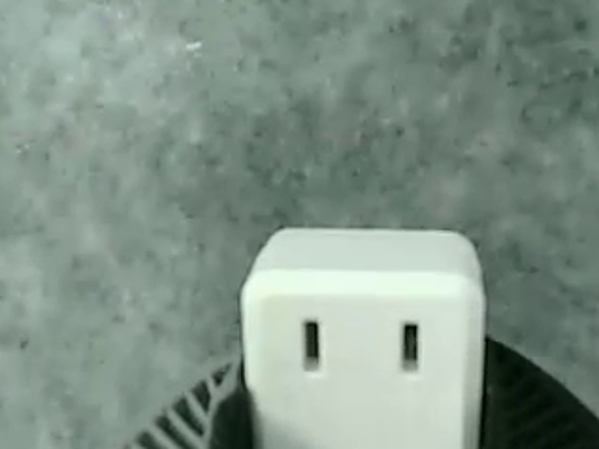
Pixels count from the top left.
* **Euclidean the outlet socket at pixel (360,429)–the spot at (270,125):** 3.8 cm
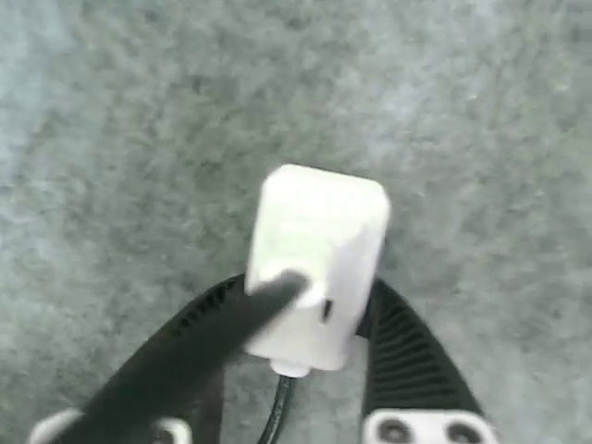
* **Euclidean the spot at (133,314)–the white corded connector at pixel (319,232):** 7.5 cm
